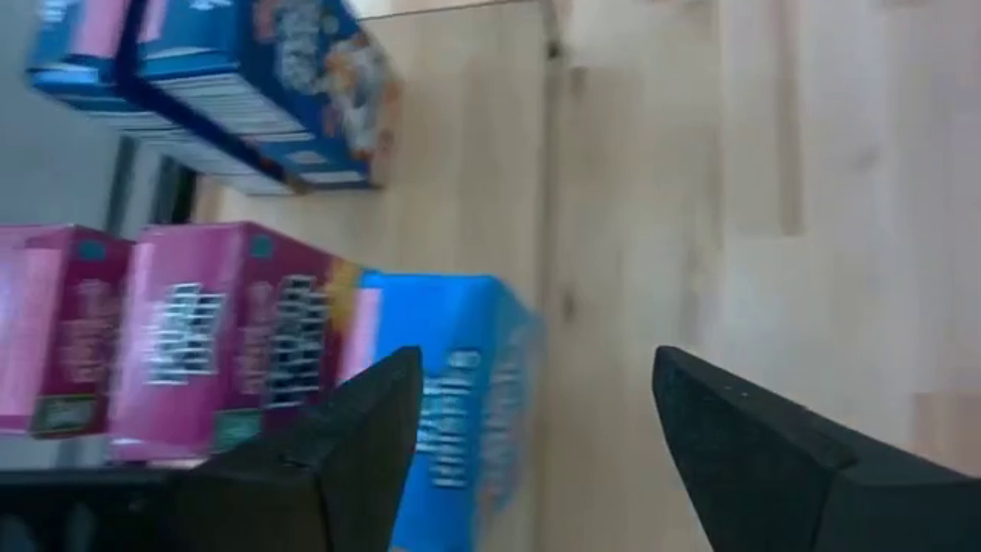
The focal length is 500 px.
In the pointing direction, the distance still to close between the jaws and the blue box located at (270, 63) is 105 mm.
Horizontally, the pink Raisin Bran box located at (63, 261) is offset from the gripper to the left.
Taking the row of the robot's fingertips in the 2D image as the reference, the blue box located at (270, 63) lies above it.
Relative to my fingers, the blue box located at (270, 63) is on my left.
